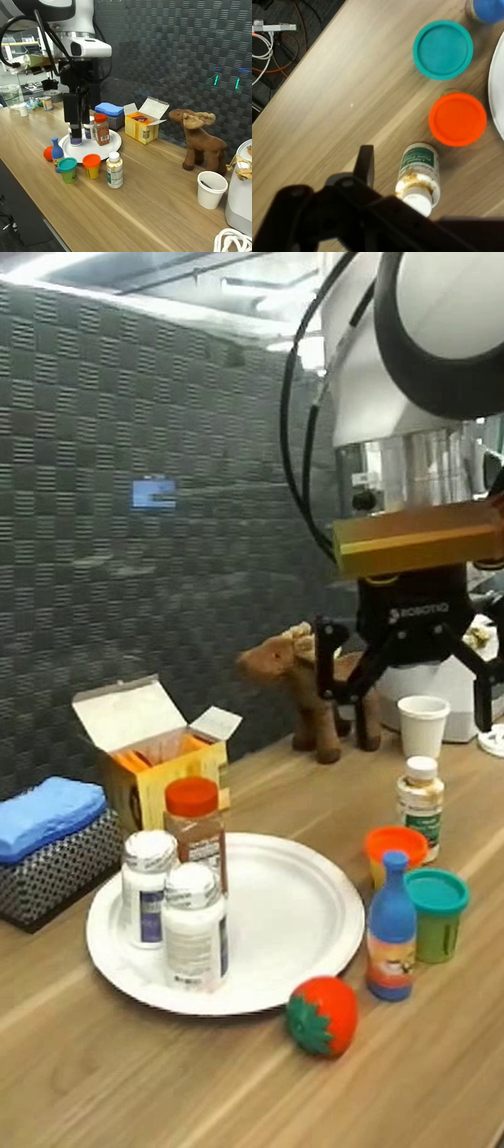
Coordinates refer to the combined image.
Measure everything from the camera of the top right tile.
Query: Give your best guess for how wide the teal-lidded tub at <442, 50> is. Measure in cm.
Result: 5.0 cm
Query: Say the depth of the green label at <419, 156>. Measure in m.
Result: 0.286 m
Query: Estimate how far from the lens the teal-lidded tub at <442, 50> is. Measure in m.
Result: 0.242 m
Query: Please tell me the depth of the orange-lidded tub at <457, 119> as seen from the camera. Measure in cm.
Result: 25.8 cm
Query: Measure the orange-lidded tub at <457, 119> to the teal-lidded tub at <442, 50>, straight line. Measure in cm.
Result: 6.5 cm
